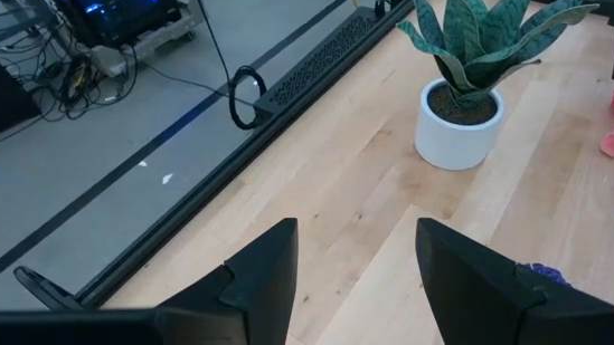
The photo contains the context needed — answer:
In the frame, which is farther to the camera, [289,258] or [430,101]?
[430,101]

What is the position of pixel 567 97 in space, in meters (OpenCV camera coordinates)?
(0.371, -0.107, 0.491)

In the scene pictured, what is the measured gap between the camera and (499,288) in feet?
0.205

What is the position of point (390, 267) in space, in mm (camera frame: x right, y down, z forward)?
(89, 100, 378)

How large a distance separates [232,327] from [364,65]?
58.4cm

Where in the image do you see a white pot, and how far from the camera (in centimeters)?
[459,127], 38.9 centimeters

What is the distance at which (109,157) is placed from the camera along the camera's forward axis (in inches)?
74.20

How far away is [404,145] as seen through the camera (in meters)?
0.477

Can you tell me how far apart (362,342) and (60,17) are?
289.2cm

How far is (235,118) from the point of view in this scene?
5.606ft

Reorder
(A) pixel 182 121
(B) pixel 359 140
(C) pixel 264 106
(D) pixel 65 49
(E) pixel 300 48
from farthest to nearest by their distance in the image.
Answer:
(D) pixel 65 49 > (E) pixel 300 48 > (A) pixel 182 121 > (C) pixel 264 106 > (B) pixel 359 140

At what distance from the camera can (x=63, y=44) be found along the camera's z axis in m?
2.362

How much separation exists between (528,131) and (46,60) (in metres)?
2.860

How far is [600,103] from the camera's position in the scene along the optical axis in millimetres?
477

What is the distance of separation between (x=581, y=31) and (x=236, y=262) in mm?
739

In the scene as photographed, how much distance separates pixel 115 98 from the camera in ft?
7.165

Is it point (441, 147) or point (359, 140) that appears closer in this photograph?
point (441, 147)

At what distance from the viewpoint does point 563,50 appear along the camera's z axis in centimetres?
55.5
